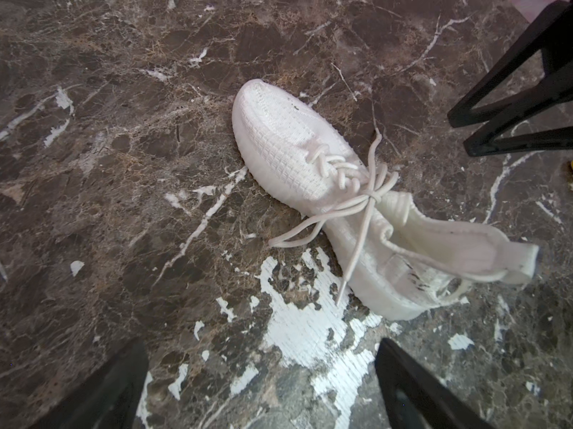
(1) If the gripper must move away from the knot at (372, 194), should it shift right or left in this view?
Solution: left
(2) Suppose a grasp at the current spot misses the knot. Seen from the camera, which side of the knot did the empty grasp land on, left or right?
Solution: left
